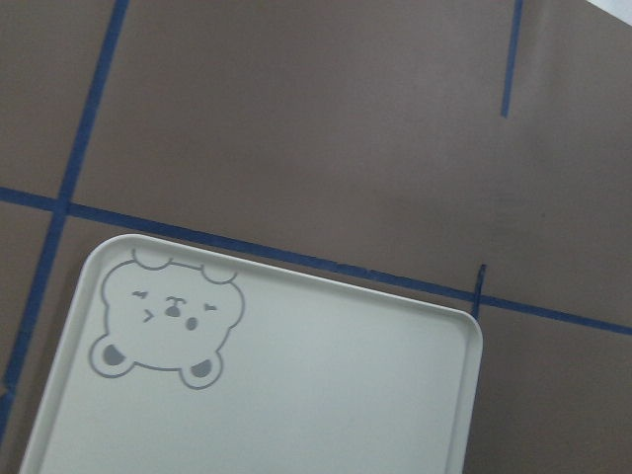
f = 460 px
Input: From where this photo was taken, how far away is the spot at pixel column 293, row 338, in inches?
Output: 16.1 inches or so.
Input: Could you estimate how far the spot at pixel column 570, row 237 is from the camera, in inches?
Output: 21.5 inches.
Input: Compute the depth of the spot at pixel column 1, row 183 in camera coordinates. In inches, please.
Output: About 13.2 inches.
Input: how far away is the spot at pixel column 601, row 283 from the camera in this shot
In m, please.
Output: Estimated at 0.561 meters.
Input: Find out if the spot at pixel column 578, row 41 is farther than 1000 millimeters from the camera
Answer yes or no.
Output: no
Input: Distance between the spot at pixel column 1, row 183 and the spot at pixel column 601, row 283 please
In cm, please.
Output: I get 63.0 centimeters.
